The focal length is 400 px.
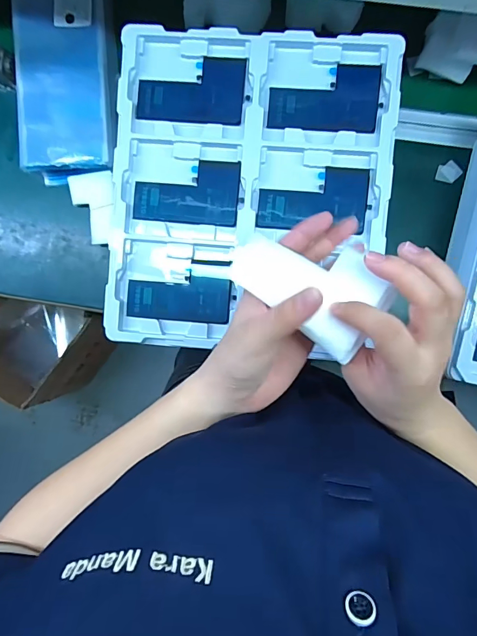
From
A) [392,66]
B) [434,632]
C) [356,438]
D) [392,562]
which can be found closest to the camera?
[434,632]

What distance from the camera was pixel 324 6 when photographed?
20.35 inches

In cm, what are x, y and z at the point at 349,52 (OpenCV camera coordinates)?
(11.0, -26.3, 39.4)

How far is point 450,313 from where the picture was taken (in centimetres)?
24.1

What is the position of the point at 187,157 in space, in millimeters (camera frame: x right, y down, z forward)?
(-53, -165, 410)

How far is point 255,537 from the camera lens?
181mm

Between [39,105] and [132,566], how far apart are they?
575 mm

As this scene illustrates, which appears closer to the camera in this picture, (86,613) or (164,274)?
(86,613)

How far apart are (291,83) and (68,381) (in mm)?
961

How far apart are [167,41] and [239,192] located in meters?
0.168

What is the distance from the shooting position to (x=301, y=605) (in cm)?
15.8

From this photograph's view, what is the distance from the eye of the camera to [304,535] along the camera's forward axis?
18.0 centimetres

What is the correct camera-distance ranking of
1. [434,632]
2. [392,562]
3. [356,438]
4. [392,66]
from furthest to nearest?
[392,66]
[356,438]
[392,562]
[434,632]

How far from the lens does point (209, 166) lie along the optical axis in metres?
0.410

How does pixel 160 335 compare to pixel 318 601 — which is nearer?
pixel 318 601

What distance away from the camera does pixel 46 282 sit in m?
0.583

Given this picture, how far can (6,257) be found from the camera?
22.92 inches

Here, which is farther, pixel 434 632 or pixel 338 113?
pixel 338 113

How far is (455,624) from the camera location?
0.155 metres

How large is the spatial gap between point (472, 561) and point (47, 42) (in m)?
0.689

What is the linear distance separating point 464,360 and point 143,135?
0.434 meters

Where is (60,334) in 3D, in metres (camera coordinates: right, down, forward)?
(-0.524, 0.049, 1.173)

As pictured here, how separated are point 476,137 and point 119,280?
498 mm
